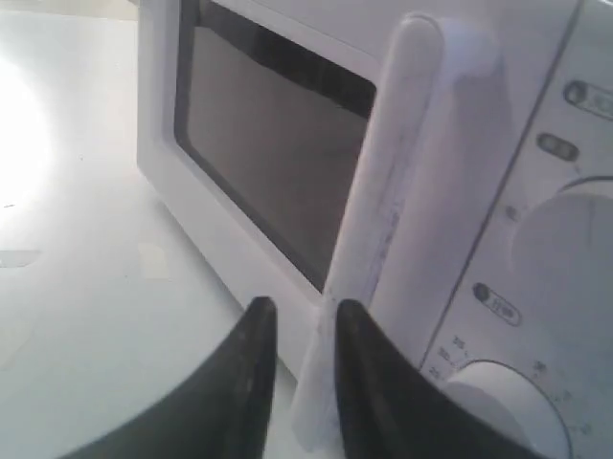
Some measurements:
What distance is the point at (318, 185) from the camera at in inches? A rough figure will do.
10
dist the point at (277, 22) to the point at (45, 439) in inches? A rough figure will do.
10
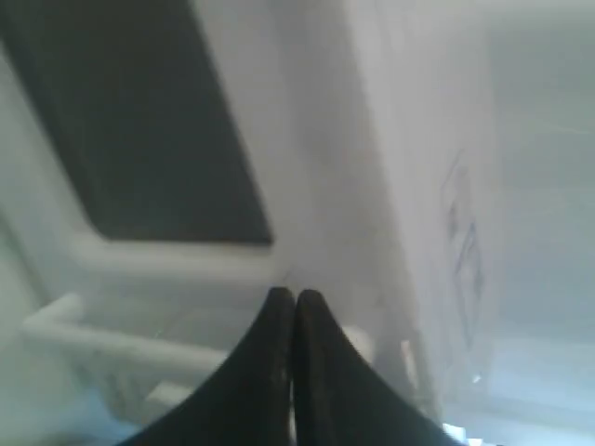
What distance is the point at (258, 360) from the camera at in inches? A rough figure will do.
3
dist the point at (158, 307) to the point at (70, 288) in inches? A rough figure will do.
3
